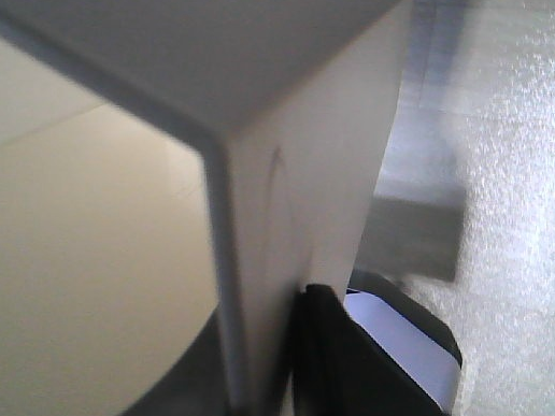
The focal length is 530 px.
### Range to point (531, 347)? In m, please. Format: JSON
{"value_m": 0.692}

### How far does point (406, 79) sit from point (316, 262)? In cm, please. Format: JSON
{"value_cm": 61.2}

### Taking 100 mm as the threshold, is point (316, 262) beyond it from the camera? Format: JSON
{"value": true}

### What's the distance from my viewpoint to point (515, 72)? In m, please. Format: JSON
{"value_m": 0.646}

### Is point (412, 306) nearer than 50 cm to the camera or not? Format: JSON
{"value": false}

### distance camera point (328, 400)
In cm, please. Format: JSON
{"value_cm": 8.4}

